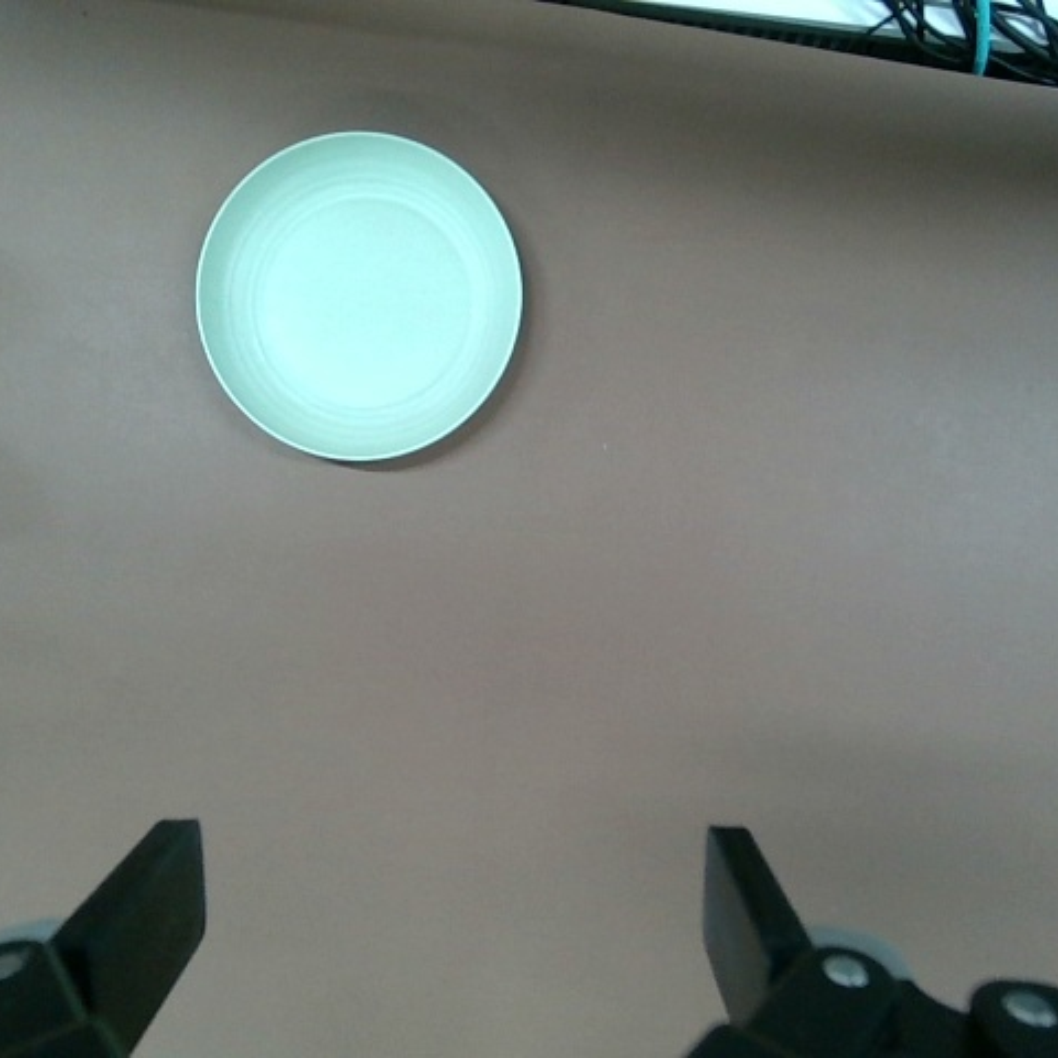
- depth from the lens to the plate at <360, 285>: 61 centimeters
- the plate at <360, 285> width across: 23 centimeters
